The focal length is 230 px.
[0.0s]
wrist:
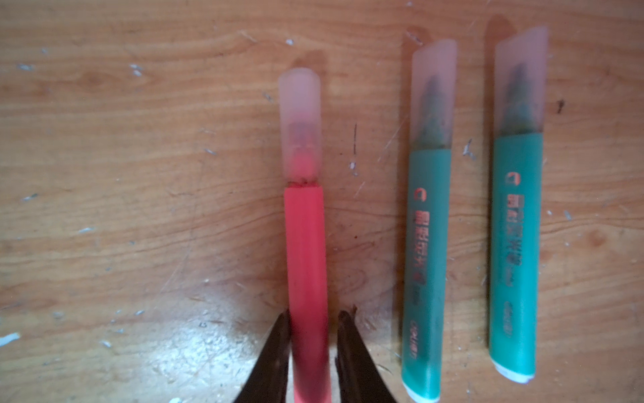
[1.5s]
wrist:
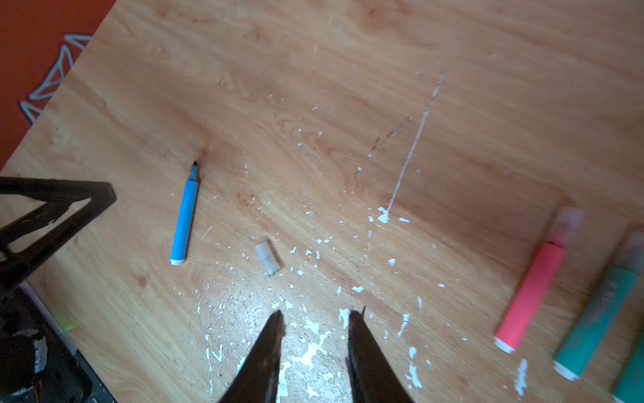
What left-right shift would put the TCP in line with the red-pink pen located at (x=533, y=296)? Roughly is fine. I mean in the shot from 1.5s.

20 cm to the right

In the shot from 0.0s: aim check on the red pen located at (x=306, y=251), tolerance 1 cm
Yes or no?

No

